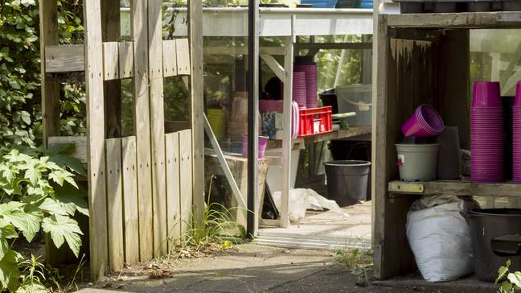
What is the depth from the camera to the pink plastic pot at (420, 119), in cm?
600.8
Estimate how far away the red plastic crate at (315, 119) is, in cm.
817.2
